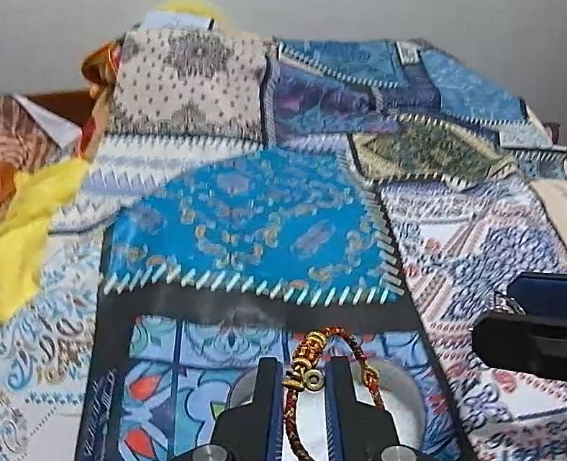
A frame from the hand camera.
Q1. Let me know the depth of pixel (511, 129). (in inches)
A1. That's 28.9 in.

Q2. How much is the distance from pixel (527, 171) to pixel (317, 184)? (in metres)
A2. Just about 0.438 m.

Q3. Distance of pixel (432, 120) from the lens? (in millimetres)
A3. Looks like 600 mm.

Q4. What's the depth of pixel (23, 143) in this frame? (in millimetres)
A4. Looks like 811 mm.

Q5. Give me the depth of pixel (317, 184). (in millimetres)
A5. 426 mm.

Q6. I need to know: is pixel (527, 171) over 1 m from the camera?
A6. no

